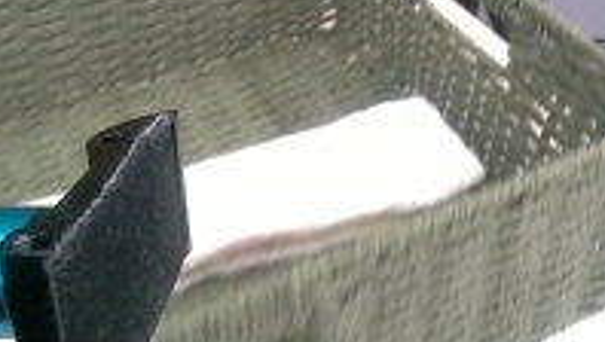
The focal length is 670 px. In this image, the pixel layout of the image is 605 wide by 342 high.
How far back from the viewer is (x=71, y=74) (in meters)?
0.402

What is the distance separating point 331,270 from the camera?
189mm

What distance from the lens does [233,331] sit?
0.611 feet

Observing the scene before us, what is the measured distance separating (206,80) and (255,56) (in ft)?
0.129

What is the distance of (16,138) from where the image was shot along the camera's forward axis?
398 mm

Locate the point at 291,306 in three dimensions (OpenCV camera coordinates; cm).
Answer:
(-0.3, 3.8, 19.1)

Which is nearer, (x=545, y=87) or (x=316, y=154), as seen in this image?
(x=545, y=87)

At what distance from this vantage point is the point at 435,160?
1.105 feet

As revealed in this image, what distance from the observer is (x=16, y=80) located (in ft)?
1.275

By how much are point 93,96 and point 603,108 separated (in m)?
0.297

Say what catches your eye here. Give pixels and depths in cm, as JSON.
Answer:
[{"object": "towel", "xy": [346, 166], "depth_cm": 34.4}, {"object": "basket wall", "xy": [392, 267], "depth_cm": 20.2}]

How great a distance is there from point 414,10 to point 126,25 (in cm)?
16.9

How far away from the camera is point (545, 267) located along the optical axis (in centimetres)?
25.1

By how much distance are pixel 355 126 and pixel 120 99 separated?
0.514 feet

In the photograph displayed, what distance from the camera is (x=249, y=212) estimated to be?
0.326 m

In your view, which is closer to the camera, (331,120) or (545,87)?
(545,87)

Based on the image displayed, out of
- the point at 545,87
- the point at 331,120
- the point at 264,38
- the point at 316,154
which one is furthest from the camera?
the point at 264,38

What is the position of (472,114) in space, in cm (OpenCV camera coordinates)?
(9.2, -3.1, 35.3)
